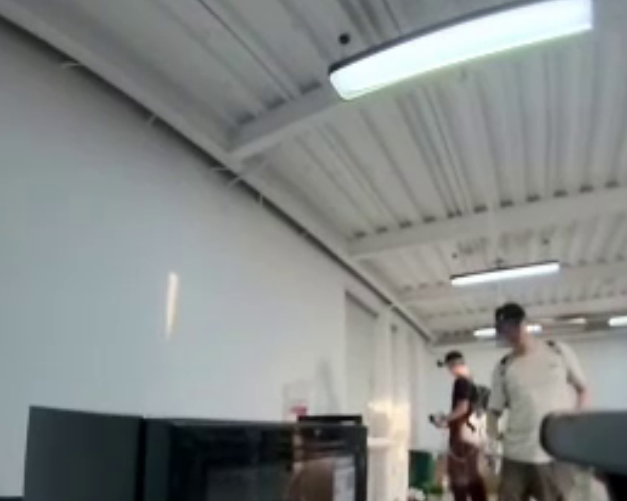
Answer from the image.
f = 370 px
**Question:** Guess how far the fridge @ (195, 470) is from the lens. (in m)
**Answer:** ~0.252 m

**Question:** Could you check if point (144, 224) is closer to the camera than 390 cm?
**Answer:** yes

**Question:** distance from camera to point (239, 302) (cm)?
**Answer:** ~234.8 cm

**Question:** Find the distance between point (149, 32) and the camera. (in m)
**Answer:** ~1.726 m

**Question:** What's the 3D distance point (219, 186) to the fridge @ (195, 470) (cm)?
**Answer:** ~236.5 cm

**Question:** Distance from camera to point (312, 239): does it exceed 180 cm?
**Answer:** yes

